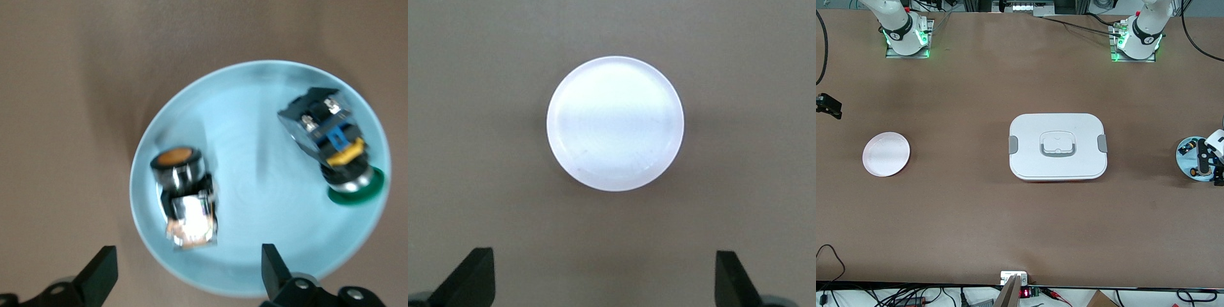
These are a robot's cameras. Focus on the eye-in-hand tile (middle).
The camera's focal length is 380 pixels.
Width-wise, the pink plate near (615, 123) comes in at one hundred eighty-six millimetres.
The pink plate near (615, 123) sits five hundred twenty-six millimetres from the camera.
